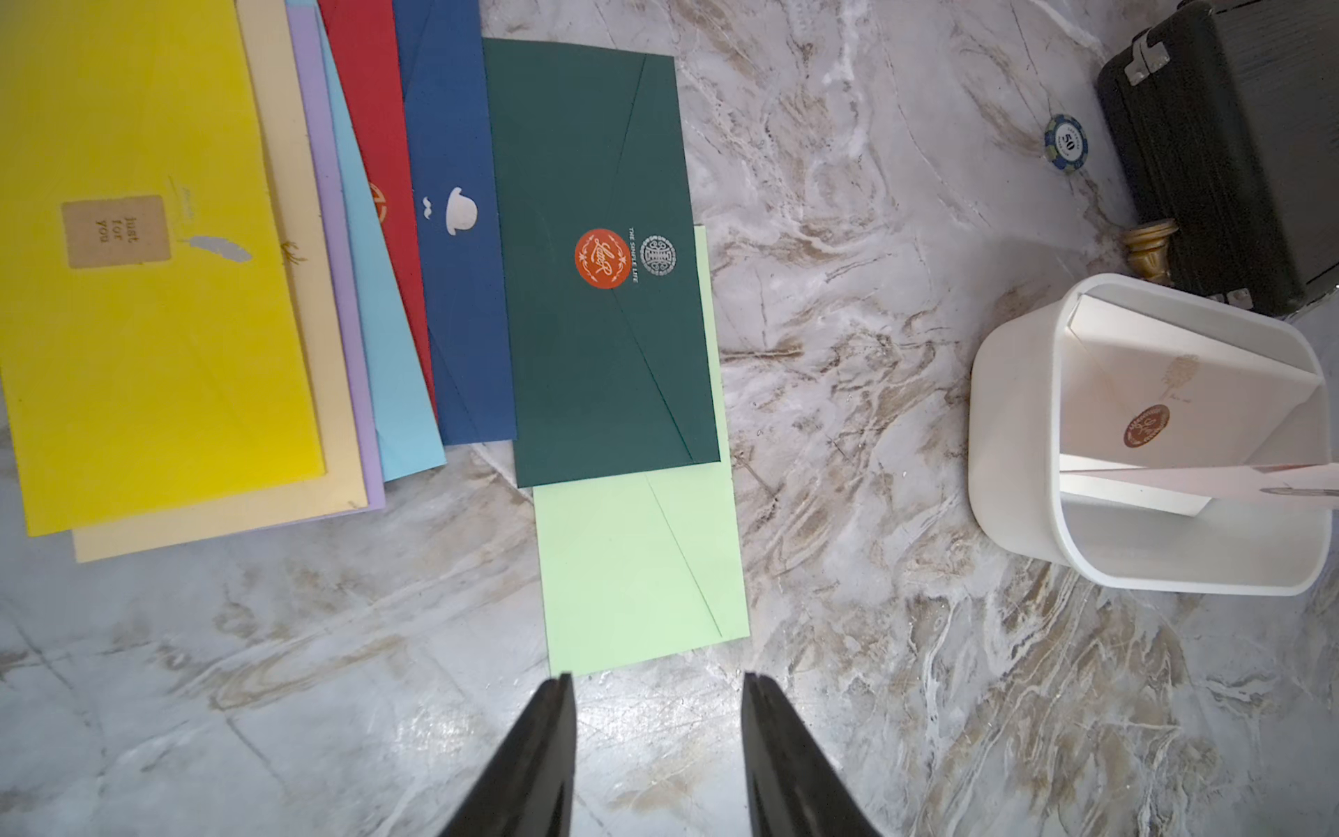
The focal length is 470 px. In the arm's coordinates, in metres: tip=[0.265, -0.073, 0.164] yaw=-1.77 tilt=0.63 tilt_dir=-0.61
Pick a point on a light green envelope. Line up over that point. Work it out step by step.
Light green envelope: at (639, 536)
Going straight down, the gripper lands at: (578, 565)
Offset right in the image ≈ 0.032 m
Offset up in the image ≈ 0.014 m
Image right, in the arm's axes = (cos(yaw), sin(yaw)) = (cos(-1.77), sin(-1.77)) = (-0.198, -0.980)
Image up, in the arm's axes = (-sin(yaw), cos(yaw)) = (0.980, -0.198)
Move = offset right × image right + offset up × image up = 0.032 × (-0.198, -0.980) + 0.014 × (0.980, -0.198) = (0.007, -0.034) m
Goal = tip + move = (0.265, -0.073) + (0.007, -0.034) = (0.272, -0.107) m
Distance to move = √(0.007² + (-0.034)²) = 0.035 m
Lined up already (within 0.02 m)? 0.035 ≥ 0.02, so no
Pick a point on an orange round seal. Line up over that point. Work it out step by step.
Orange round seal: at (602, 248)
Going straight down, the gripper lands at: (578, 565)
Offset right in the image ≈ 0.009 m
Offset up in the image ≈ 0.158 m
Image right, in the arm's axes = (cos(yaw), sin(yaw)) = (cos(-1.77), sin(-1.77)) = (-0.198, -0.980)
Image up, in the arm's axes = (-sin(yaw), cos(yaw)) = (0.980, -0.198)
Move = offset right × image right + offset up × image up = 0.009 × (-0.198, -0.980) + 0.158 × (0.980, -0.198) = (0.153, -0.040) m
Goal = tip + move = (0.265, -0.073) + (0.153, -0.040) = (0.418, -0.113) m
Distance to move = √(0.153² + (-0.040)²) = 0.158 m
Lined up already (within 0.02 m)? 0.158 ≥ 0.02, so no
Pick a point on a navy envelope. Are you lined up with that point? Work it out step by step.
Navy envelope: at (439, 33)
Going straight down, the gripper lands at: (578, 565)
Offset right in the image ≈ -0.076 m
Offset up in the image ≈ 0.253 m
Image right, in the arm's axes = (cos(yaw), sin(yaw)) = (cos(-1.77), sin(-1.77)) = (-0.198, -0.980)
Image up, in the arm's axes = (-sin(yaw), cos(yaw)) = (0.980, -0.198)
Move = offset right × image right + offset up × image up = -0.076 × (-0.198, -0.980) + 0.253 × (0.980, -0.198) = (0.263, 0.024) m
Goal = tip + move = (0.265, -0.073) + (0.263, 0.024) = (0.528, -0.049) m
Distance to move = √(0.263² + 0.024²) = 0.264 m
Lined up (within 0.02 m)? 0.264 ≥ 0.02, so no
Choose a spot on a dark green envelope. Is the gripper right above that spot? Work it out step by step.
Dark green envelope: at (588, 141)
Going straight down, the gripper lands at: (578, 565)
Offset right in the image ≈ 0.001 m
Offset up in the image ≈ 0.213 m
Image right, in the arm's axes = (cos(yaw), sin(yaw)) = (cos(-1.77), sin(-1.77)) = (-0.198, -0.980)
Image up, in the arm's axes = (-sin(yaw), cos(yaw)) = (0.980, -0.198)
Move = offset right × image right + offset up × image up = 0.001 × (-0.198, -0.980) + 0.213 × (0.980, -0.198) = (0.209, -0.043) m
Goal = tip + move = (0.265, -0.073) + (0.209, -0.043) = (0.474, -0.116) m
Distance to move = √(0.209² + (-0.043)²) = 0.213 m
Lined up (within 0.02 m)? 0.213 ≥ 0.02, so no
